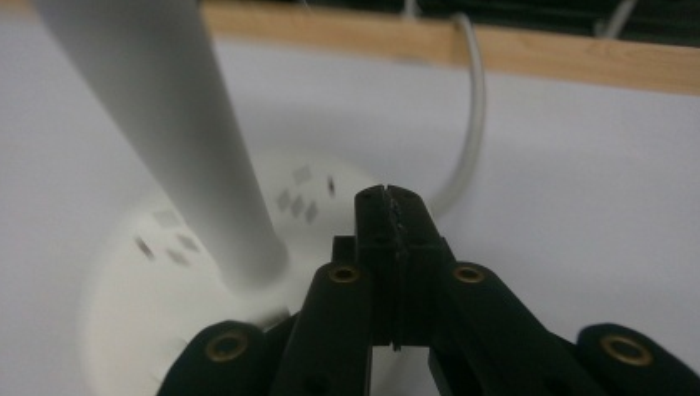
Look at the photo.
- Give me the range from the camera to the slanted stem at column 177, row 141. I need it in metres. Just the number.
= 0.071
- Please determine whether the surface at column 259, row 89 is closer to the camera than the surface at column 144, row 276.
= nope
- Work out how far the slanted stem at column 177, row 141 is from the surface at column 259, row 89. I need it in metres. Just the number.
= 0.181
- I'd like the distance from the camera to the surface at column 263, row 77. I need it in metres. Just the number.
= 0.249
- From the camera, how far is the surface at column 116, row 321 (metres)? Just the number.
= 0.116
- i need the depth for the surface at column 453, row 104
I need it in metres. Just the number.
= 0.226
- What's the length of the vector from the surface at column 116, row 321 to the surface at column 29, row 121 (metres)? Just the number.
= 0.190
